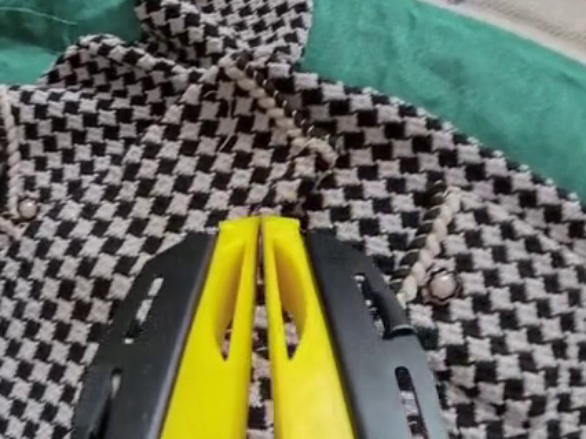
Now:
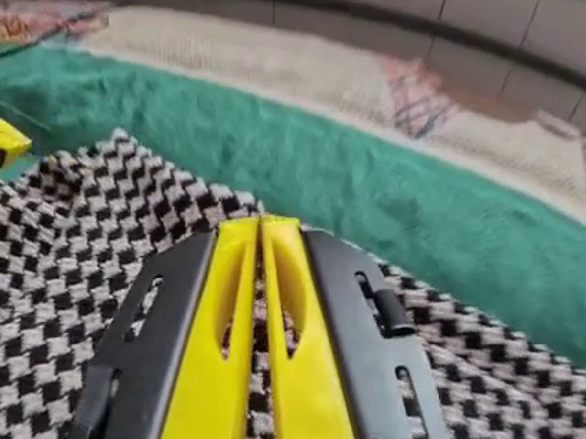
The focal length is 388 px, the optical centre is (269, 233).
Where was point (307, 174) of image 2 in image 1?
[346, 35]
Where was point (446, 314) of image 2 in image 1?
[499, 171]
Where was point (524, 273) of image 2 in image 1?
[576, 137]
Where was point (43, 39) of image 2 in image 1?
out of view
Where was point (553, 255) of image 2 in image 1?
out of view
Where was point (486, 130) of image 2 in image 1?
out of view
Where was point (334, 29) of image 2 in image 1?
out of view
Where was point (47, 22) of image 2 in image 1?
out of view
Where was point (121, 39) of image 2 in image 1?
out of view
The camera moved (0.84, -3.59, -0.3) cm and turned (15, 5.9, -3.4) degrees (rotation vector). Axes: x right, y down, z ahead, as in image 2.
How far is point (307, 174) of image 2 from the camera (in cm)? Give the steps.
In image 1: (346, 35)
Lens distortion: too large to triangulate
Depth ≈ 46.9 cm
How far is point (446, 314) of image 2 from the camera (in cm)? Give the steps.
In image 1: (499, 171)
Lens distortion: too large to triangulate
Depth ≈ 34.7 cm
